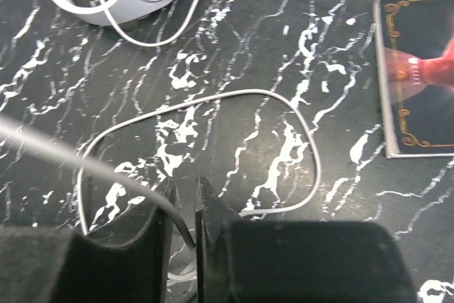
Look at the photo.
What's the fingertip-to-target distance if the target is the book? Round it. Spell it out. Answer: Twenty-six centimetres.
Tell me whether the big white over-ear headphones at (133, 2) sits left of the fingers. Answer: Yes.
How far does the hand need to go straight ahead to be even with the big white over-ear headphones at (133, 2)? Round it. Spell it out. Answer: Twenty-one centimetres.
